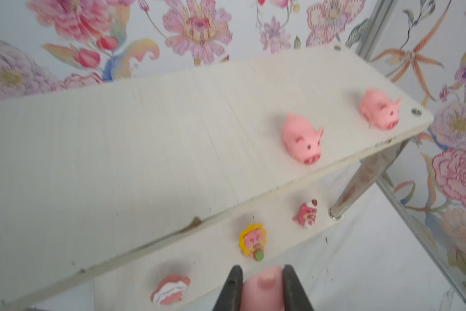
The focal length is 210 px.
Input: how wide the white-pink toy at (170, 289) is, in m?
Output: 0.042 m
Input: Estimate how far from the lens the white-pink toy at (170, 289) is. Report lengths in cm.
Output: 32.5 cm
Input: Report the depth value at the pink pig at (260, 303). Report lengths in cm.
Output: 8.3 cm
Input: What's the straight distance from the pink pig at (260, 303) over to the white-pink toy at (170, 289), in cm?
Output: 31.2 cm
